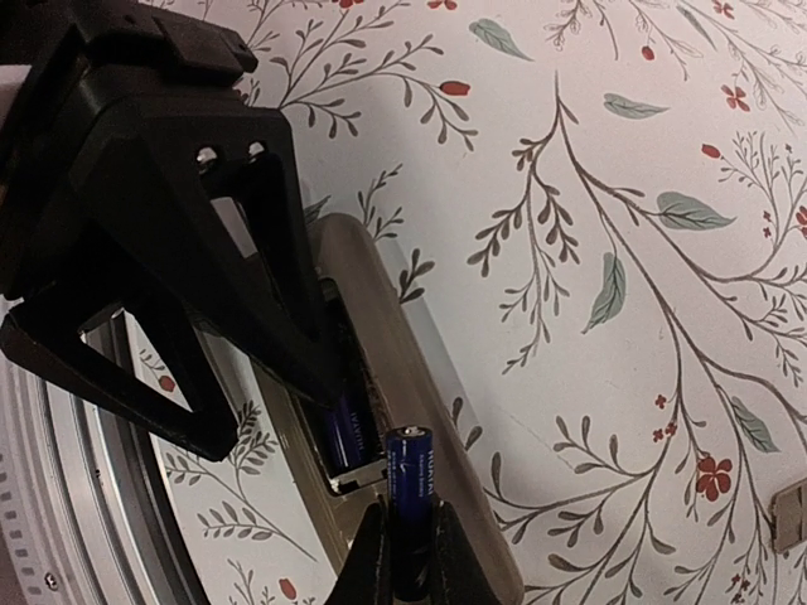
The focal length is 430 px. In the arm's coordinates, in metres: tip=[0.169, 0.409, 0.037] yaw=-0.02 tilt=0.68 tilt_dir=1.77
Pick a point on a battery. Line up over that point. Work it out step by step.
Battery: at (410, 479)
Where the gripper would land: (411, 519)
Offset right in the picture ≈ 0.003 m
Offset up in the picture ≈ 0.012 m
Picture right, in the arm's axes = (cos(yaw), sin(yaw)) = (cos(-0.02), sin(-0.02)) = (1.000, -0.020)
Picture up, in the arm's axes = (-sin(yaw), cos(yaw)) = (0.020, 1.000)
Move = offset right × picture right + offset up × picture up = 0.003 × (1.000, -0.020) + 0.012 × (0.020, 1.000) = (0.003, 0.012) m
Target = tip + move = (0.169, 0.409) + (0.003, 0.012) = (0.172, 0.421) m
Distance to move = √(0.003² + 0.012²) = 0.012 m
Lined up to begin with (within 0.02 m)? 0.012 < 0.02, so yes
